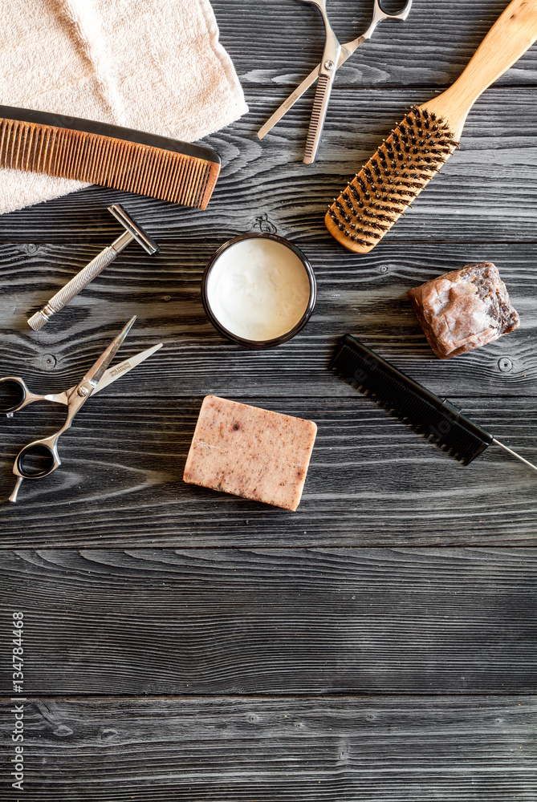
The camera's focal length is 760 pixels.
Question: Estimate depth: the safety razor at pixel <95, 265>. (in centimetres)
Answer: 49.7 cm

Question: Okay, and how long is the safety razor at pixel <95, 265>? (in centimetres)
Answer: 9.7 cm

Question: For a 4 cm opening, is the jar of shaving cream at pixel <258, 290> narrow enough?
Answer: no

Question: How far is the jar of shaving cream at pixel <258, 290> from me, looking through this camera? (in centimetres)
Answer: 49.2 cm

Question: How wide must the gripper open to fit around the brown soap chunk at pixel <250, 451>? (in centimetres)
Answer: 7.6 cm

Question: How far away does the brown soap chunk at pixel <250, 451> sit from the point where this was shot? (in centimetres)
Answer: 49.1 cm

